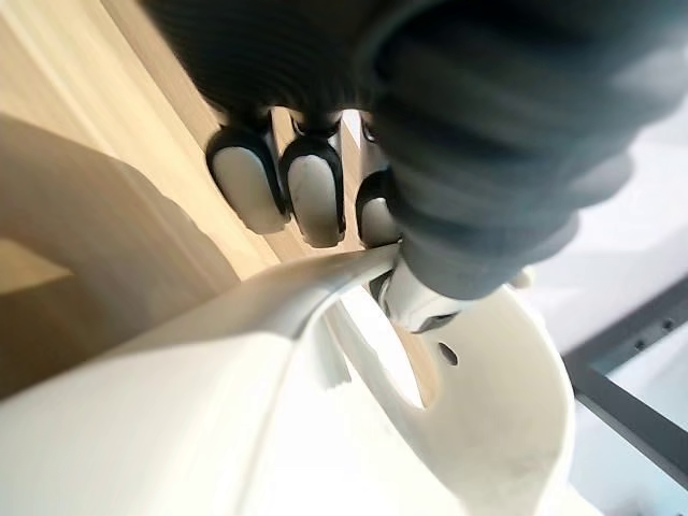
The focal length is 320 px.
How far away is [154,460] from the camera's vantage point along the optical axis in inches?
3.57

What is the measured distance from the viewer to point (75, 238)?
0.11 meters

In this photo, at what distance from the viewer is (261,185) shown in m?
0.10

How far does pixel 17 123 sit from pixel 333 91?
0.334 feet

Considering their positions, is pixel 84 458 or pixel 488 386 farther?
pixel 488 386

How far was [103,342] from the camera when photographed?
0.12 m

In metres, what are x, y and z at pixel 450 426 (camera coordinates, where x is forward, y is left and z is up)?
(0.168, -0.051, -0.083)

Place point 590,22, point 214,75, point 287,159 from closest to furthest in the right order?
point 590,22 < point 214,75 < point 287,159

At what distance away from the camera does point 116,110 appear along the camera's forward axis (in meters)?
0.11

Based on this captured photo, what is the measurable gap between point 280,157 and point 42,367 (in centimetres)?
10.7

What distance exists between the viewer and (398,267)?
9.0 centimetres

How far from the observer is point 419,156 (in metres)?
0.05

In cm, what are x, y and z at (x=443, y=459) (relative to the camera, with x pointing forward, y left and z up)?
(16.4, -4.6, -9.7)

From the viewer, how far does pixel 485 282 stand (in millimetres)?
70

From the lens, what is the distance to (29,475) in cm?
7.2

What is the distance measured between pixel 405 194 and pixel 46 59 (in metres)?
0.12

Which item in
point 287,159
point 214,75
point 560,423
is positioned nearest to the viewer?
point 214,75

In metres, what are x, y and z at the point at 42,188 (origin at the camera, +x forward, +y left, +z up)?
(0.102, 0.099, 0.025)

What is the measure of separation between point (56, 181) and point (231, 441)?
10.2 centimetres

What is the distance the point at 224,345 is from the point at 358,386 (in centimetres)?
7.6

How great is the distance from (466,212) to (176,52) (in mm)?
63

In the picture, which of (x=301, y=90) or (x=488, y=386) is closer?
(x=301, y=90)

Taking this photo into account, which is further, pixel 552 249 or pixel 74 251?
pixel 74 251
